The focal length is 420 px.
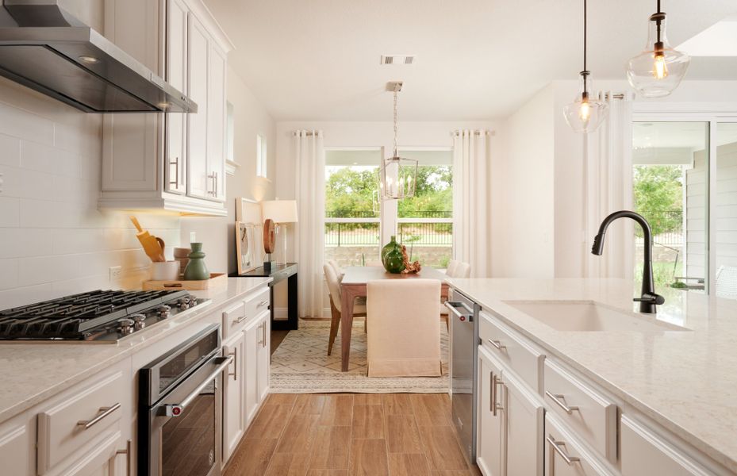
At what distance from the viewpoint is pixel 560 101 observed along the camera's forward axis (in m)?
4.11

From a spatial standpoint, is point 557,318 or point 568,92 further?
point 568,92

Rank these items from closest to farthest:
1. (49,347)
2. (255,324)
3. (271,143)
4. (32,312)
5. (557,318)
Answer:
1. (49,347)
2. (32,312)
3. (557,318)
4. (255,324)
5. (271,143)

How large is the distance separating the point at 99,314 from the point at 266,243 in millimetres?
3192

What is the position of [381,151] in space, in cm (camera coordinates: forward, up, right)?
(575, 120, 19)

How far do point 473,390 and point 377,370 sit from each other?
143 centimetres

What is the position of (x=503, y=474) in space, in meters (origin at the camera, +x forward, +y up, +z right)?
(1.54, -0.87, 0.50)

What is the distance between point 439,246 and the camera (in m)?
5.83

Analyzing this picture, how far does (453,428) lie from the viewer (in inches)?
96.3

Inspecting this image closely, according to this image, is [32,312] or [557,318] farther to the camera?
[557,318]

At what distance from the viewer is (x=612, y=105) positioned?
418 centimetres

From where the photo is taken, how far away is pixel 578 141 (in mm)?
4141

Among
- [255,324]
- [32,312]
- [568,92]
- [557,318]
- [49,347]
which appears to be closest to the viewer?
[49,347]

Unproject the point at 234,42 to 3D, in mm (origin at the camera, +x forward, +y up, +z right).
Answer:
(3270, 1535, -1052)

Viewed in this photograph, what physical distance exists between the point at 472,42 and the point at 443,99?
1436mm

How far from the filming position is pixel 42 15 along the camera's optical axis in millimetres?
1392

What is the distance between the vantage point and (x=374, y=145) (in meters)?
5.70

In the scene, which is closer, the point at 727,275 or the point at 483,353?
the point at 483,353

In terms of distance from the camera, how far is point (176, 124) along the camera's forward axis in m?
2.07

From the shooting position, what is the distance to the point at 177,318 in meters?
1.50

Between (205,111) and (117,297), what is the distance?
3.95ft

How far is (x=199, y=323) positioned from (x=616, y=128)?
4.29 m

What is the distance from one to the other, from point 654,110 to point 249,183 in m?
4.28
